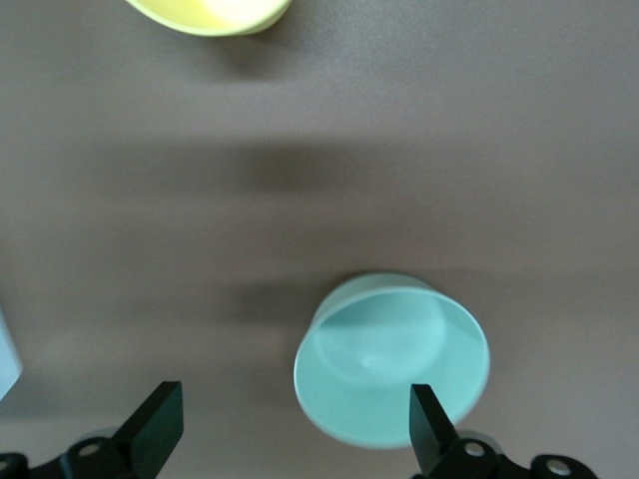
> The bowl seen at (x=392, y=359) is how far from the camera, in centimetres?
approximately 28.9 centimetres
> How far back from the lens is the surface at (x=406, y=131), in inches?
approximately 8.8 inches
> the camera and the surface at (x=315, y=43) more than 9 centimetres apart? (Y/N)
Y
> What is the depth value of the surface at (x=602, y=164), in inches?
approximately 9.3 inches
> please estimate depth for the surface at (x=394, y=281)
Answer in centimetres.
approximately 25.7 centimetres
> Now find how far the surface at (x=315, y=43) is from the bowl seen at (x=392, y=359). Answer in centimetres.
approximately 21.9 centimetres
